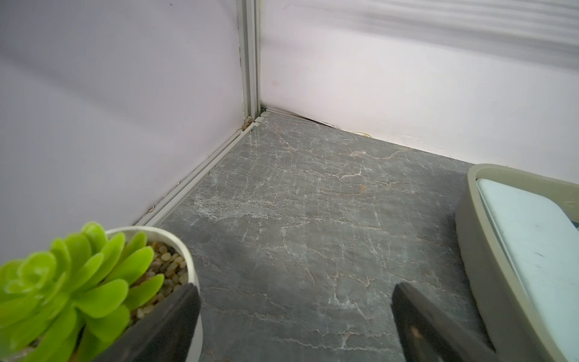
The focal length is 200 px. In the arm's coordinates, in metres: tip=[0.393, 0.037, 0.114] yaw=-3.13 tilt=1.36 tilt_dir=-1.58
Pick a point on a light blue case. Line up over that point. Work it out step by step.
Light blue case: at (532, 238)
Going straight down, the gripper lands at: (279, 354)
Error right in the image ≈ 0.237 m
Error up in the image ≈ 0.075 m
Image right, in the arm's axes = (cos(yaw), sin(yaw)) = (cos(-3.13), sin(-3.13)) = (-1.000, -0.012)
Image up, in the arm's axes = (-sin(yaw), cos(yaw)) = (0.012, -1.000)
Move = error right × image right + error up × image up = 0.237 × (-1.000, -0.012) + 0.075 × (0.012, -1.000) = (-0.236, -0.078) m
New position = tip + move = (0.393, 0.037) + (-0.236, -0.078) = (0.157, -0.041) m
Length of the move = √((-0.236)² + (-0.078)²) = 0.249 m
Lined up to begin with (within 0.02 m)? 0.249 ≥ 0.02, so no
